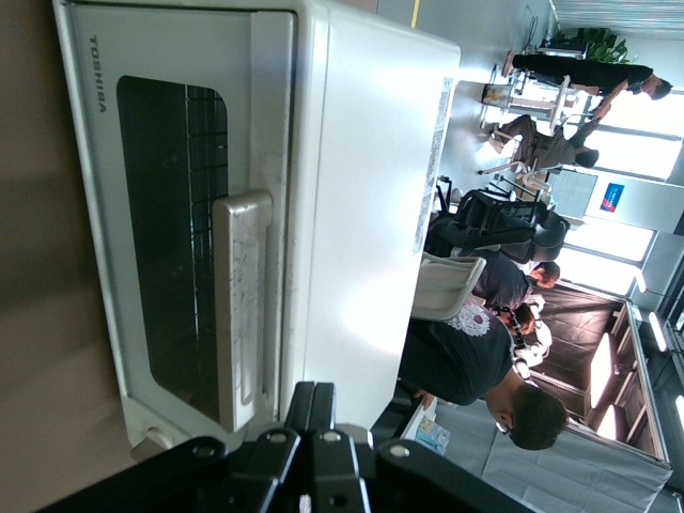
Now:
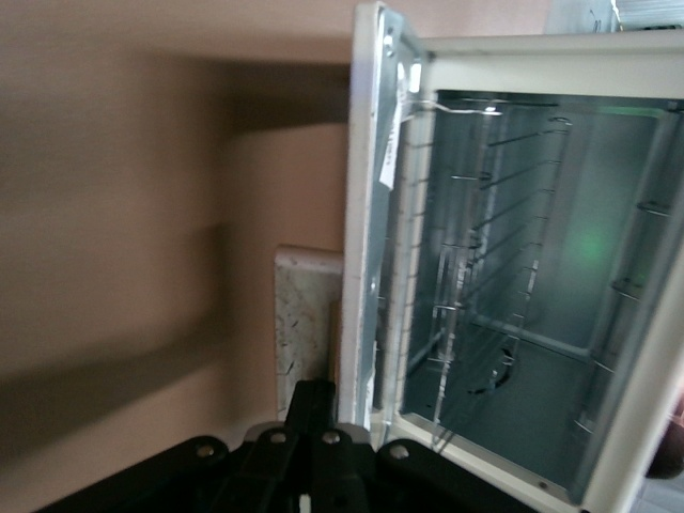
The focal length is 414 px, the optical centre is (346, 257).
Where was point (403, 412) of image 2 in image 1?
[146, 378]
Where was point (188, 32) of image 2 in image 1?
out of view
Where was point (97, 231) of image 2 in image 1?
out of view
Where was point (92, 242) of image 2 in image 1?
out of view
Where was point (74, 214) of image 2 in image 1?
out of view
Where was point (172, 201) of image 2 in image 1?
out of view
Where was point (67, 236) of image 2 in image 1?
out of view
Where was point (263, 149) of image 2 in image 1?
out of view
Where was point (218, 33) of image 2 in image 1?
out of view
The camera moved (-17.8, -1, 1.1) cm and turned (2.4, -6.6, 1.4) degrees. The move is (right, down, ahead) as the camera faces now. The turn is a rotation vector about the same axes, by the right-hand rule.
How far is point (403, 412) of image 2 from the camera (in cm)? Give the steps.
In image 1: (146, 378)
Lens distortion: small
Corrected for the turn = (146, 378) rotated by (-2.4, 6.6, -1.4) degrees = (203, 395)
Shift in x = 203 - 403 = -200 px
Pixels from centre = 203 - 346 = -143 px
Depth = (focal length * move right - pixels from centre * move ahead) / shift = (414 * (-17.8) - (-143) * 1.1) / (-200) = (-7369.2 - (-157.3)) / (-200) = -7211.9 / (-200) = 36.1 cm
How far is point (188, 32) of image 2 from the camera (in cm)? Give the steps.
In image 1: out of view, so can't triangulate
Depth by eye: about 16.1 cm
